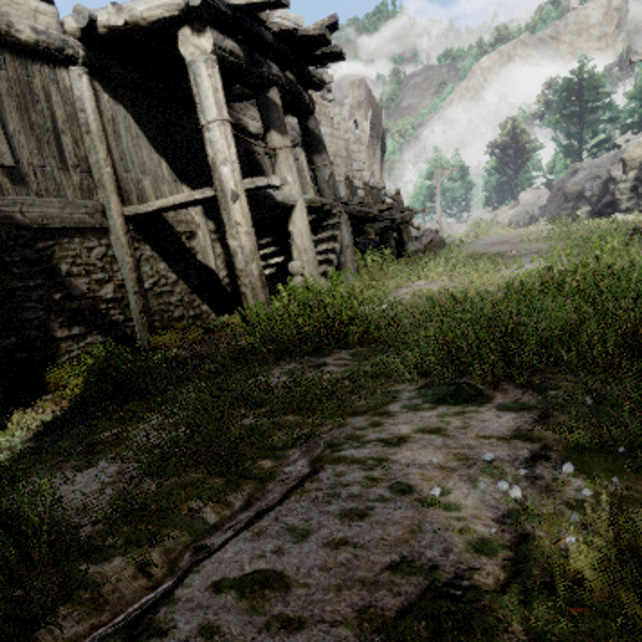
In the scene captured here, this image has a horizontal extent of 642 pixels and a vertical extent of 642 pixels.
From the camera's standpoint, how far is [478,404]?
13.3ft

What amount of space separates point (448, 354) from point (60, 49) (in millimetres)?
7575

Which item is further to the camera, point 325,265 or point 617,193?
point 617,193

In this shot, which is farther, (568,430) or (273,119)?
(273,119)

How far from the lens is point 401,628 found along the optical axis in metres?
1.85

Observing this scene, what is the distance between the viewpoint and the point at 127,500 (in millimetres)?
2938

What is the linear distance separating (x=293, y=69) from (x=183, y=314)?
17.1 ft

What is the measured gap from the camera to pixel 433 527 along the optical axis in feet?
8.17

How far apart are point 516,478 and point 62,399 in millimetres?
5538

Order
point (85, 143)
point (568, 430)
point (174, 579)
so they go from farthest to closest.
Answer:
point (85, 143) → point (568, 430) → point (174, 579)

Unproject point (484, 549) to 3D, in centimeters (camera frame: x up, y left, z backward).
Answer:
(-93, -65, -228)

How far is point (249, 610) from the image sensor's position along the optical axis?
6.78ft

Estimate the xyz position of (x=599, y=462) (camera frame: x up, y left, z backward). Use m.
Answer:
(-0.74, -1.41, -3.02)

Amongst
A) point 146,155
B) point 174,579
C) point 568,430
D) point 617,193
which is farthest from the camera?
point 617,193

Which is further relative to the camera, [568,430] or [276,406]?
[276,406]

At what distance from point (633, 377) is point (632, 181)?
2659 cm

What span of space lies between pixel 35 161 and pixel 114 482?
6.29 metres

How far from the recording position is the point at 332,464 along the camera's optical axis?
3395 millimetres

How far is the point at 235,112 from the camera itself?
1464 cm

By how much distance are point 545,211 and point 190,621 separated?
48286mm

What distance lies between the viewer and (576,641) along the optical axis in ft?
5.82

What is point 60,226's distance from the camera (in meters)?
8.14

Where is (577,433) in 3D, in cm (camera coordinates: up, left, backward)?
(-67, -145, -339)
